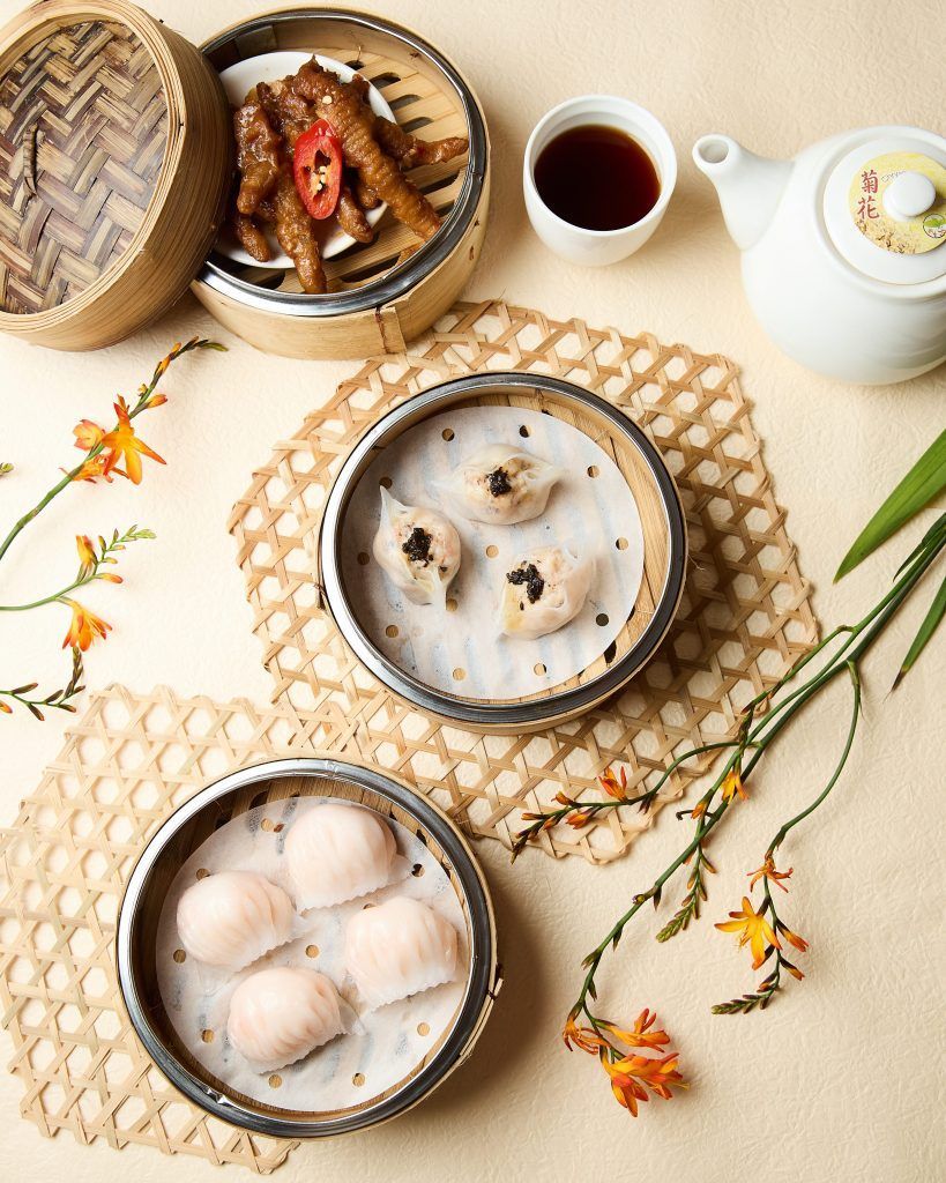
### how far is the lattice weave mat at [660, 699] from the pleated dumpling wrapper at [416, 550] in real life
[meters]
Roughly 0.13 meters.

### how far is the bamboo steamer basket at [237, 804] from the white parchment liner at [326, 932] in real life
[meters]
Roughly 0.07 meters.

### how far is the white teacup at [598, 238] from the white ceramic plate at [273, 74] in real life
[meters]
Roughly 0.16 meters.

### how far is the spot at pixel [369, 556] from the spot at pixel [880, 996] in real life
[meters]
Roughly 0.29 meters.

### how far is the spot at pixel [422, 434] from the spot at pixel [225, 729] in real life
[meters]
Roughly 0.16 meters.

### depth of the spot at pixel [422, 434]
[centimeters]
Roughly 61 centimeters.

